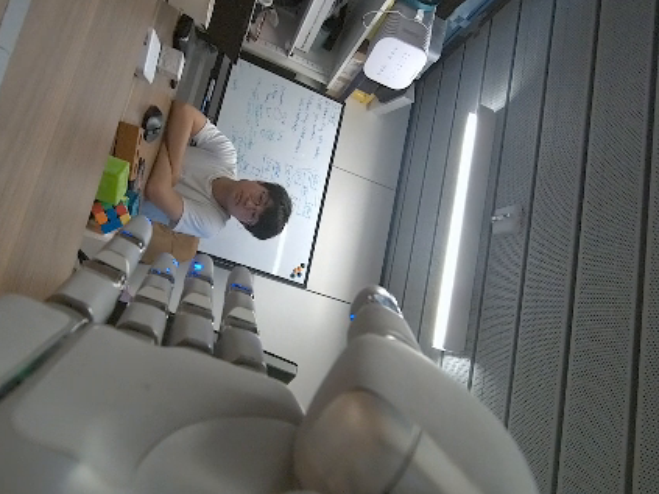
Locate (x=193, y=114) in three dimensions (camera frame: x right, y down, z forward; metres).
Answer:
(-0.495, -0.444, 1.202)

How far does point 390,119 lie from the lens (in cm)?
278.6

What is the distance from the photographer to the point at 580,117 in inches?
65.87

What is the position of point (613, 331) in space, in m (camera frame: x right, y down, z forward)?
(0.909, 0.265, 1.347)

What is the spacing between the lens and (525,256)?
5.608ft

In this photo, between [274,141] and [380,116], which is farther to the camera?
[380,116]

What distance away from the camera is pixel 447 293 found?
6.137 feet

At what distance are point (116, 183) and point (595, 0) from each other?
2.09 meters

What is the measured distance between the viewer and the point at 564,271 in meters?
1.54

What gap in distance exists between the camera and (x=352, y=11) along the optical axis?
2.20m

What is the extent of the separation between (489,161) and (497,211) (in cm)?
29.0

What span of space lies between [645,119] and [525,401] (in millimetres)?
1011

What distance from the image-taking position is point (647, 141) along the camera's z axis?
143.5 cm

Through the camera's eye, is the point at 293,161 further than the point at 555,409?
Yes

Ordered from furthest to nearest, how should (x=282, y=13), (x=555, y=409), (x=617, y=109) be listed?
(x=282, y=13) > (x=617, y=109) > (x=555, y=409)

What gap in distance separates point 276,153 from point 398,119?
113.2 cm

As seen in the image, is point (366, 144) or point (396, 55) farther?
point (366, 144)

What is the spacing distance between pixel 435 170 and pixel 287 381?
196.6 cm

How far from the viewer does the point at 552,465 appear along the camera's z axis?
1.37 meters

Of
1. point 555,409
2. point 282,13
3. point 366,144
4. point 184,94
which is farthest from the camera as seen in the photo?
point 366,144

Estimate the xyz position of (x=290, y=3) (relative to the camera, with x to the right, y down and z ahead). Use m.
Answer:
(-0.264, -1.388, 2.214)

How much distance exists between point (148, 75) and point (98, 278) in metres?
0.69

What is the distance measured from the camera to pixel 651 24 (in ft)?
5.04
